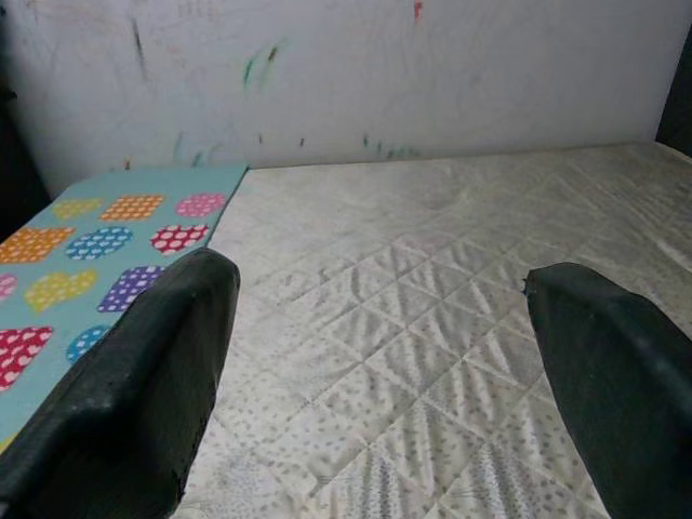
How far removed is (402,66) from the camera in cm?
117.5

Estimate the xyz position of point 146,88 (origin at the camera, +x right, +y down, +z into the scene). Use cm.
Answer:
(-54.0, -44.8, 118.8)

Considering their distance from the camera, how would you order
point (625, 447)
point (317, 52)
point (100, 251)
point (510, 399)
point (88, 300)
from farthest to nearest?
point (317, 52), point (100, 251), point (88, 300), point (510, 399), point (625, 447)

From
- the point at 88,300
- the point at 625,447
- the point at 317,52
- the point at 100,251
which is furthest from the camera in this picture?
the point at 317,52

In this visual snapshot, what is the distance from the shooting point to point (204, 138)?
4.134 ft

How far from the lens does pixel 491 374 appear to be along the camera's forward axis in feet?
1.94

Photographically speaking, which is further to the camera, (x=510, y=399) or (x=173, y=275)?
(x=510, y=399)

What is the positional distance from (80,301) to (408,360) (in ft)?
1.94

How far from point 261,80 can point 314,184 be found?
12.56 inches

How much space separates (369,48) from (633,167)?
749mm

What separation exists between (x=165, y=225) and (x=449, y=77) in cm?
82.6

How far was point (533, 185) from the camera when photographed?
1.08 metres

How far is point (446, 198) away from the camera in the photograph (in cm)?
105.4

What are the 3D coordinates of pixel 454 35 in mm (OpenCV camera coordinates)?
(282, -566, 1139)

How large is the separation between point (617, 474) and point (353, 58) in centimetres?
122.3

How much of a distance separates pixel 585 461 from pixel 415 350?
0.57 m

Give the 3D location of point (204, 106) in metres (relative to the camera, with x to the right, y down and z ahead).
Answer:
(-0.391, -0.407, 1.216)

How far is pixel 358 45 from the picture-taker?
1.15 metres

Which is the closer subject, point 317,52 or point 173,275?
point 173,275

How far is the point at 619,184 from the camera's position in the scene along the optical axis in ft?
3.46

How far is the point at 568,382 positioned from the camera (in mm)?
87

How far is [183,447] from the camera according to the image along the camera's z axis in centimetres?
7.3

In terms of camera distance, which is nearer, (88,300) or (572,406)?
(572,406)
